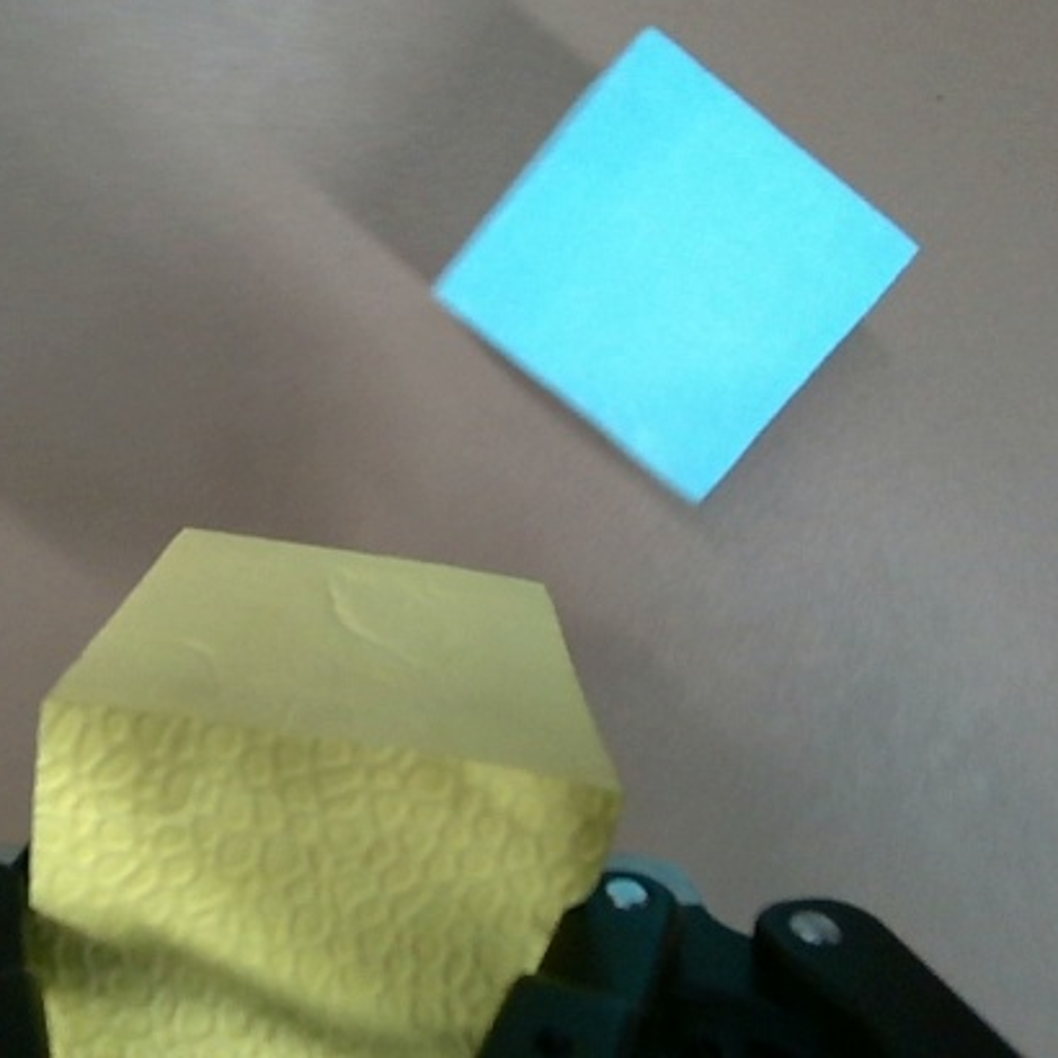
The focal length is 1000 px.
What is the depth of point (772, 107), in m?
0.225
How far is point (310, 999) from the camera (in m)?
0.105
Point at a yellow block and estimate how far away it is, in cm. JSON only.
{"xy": [331, 793], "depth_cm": 10.1}
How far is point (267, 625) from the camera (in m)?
0.125
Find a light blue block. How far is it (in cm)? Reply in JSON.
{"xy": [674, 264], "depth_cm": 17.0}
